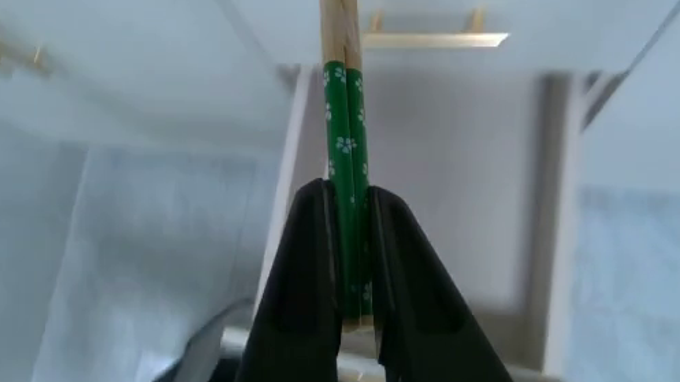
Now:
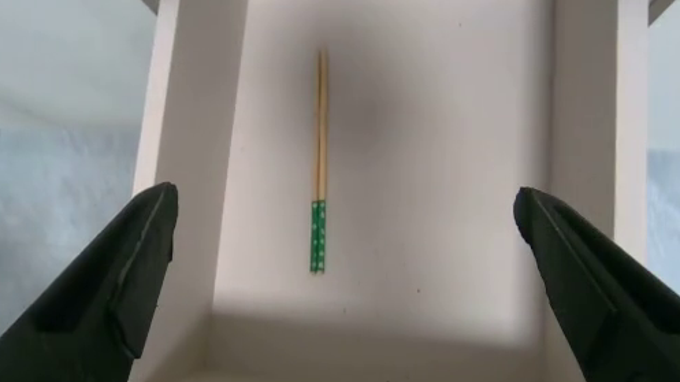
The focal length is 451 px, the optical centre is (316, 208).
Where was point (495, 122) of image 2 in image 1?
[505, 164]
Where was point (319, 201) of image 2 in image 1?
hidden
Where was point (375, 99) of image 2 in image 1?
[423, 145]
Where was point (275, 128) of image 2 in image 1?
hidden
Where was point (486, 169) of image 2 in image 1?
[496, 195]
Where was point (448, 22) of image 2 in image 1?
[475, 95]
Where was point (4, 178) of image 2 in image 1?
[131, 185]
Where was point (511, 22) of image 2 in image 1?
[519, 96]
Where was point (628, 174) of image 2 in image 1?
[570, 202]
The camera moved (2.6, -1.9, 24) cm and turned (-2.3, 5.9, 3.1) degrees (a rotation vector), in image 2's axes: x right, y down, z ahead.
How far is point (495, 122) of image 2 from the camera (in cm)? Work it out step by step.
Same point in image 1: (505, 164)
Lens distortion: small
With the camera's turn undone = (505, 164) rotated by (2.3, -5.9, -3.1) degrees = (450, 139)
Shift in x = 450 − 495 = -45 px
Pixels from centre = 450 − 316 = 134 px
Depth = (focal length × move right − pixels from centre × move ahead) ÷ shift = (451 × 2.6 − 134 × 24) ÷ (-45) = (1172.6 − 3216) ÷ (-45) = -2043.4 ÷ (-45) = 45.4 cm
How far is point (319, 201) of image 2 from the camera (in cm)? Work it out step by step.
Same point in image 1: hidden, so can't triangulate
Estimated depth ≈ 46.4 cm
